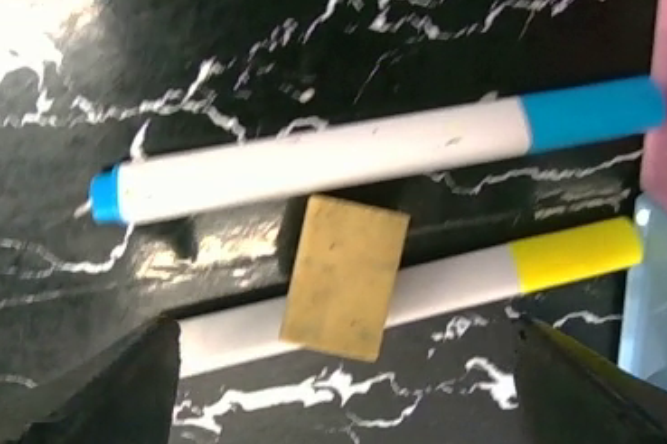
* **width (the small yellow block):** 2.1 cm
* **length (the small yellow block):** 3.3 cm
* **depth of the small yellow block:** 15.1 cm
